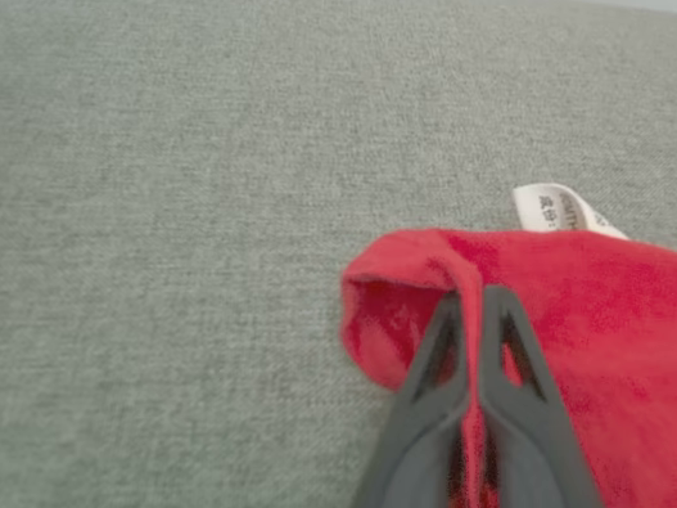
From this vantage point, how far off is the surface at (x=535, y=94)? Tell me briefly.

17.6 centimeters or so.

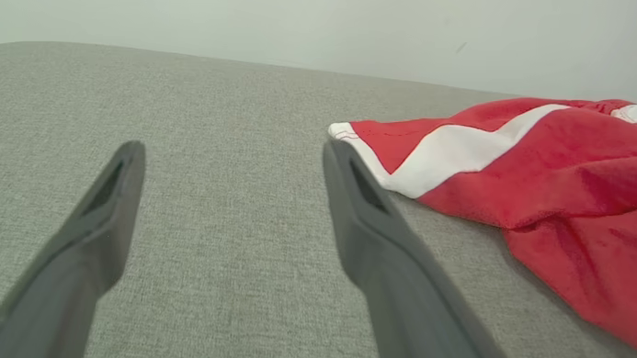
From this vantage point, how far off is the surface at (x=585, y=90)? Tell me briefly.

69.8 centimeters or so.

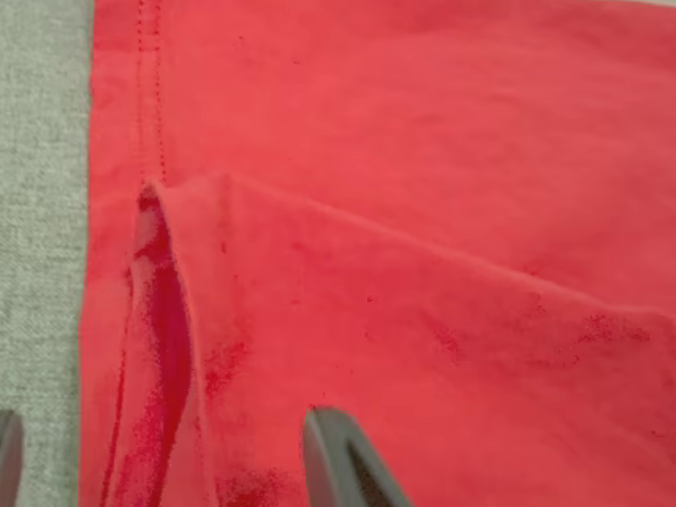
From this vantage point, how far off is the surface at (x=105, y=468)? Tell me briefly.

11.6 centimeters or so.

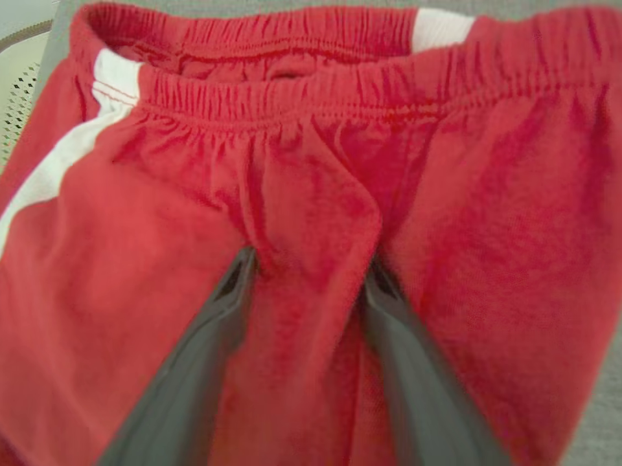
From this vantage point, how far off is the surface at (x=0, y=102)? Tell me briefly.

45.5 centimeters or so.

